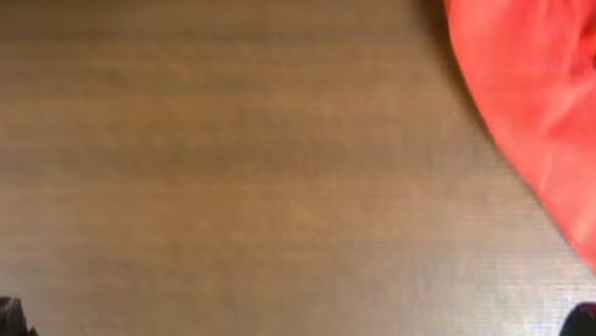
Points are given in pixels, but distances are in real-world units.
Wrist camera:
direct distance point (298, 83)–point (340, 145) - 0.039 metres
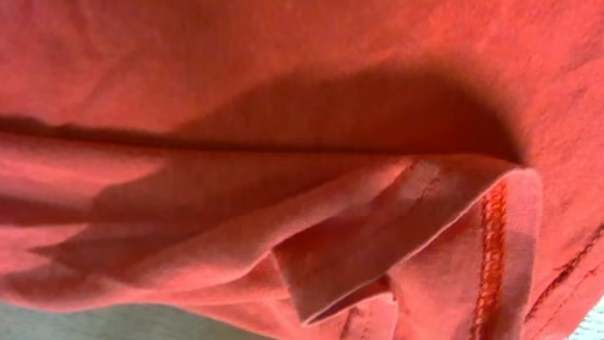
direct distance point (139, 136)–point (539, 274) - 0.125 metres
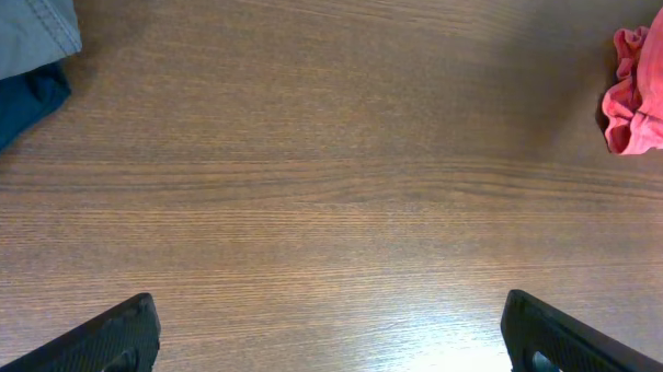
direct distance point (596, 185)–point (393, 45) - 0.268 metres
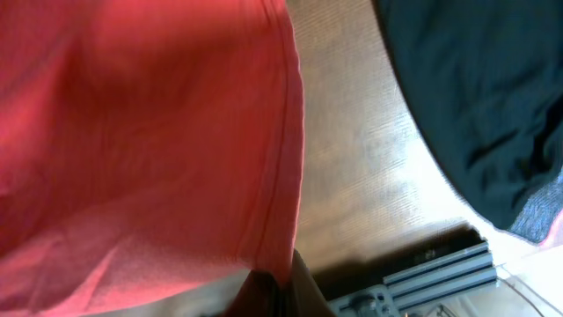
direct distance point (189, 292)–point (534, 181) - 0.346 metres
